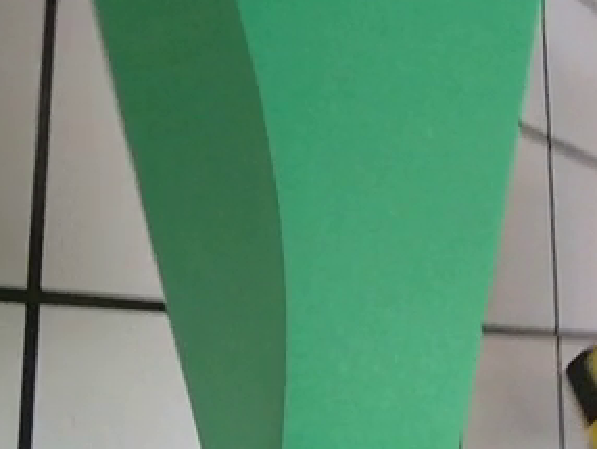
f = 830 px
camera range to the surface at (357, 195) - 111 mm
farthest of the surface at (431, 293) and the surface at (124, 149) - the surface at (124, 149)
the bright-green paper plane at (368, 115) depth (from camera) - 109 mm
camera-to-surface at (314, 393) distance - 114 mm
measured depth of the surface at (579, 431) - 431 mm
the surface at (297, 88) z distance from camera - 105 mm
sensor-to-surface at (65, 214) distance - 206 mm
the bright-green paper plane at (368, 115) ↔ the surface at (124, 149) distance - 127 mm
